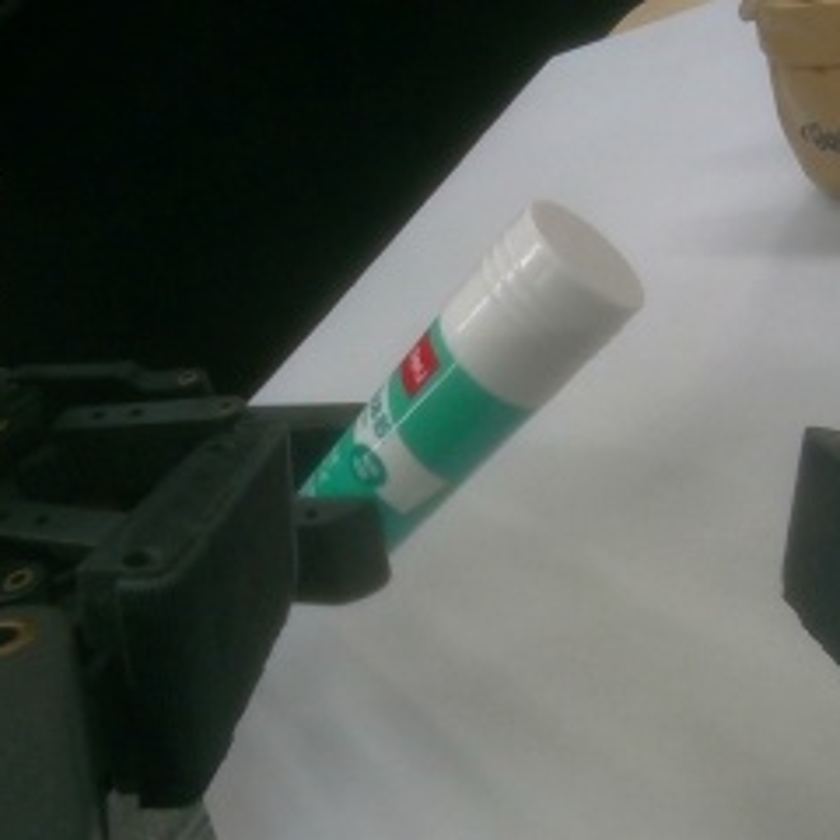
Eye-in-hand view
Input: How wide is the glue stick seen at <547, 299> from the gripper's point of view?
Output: 2.4 centimeters.
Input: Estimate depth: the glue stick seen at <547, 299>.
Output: 12.2 centimeters.
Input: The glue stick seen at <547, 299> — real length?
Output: 6.4 centimeters.
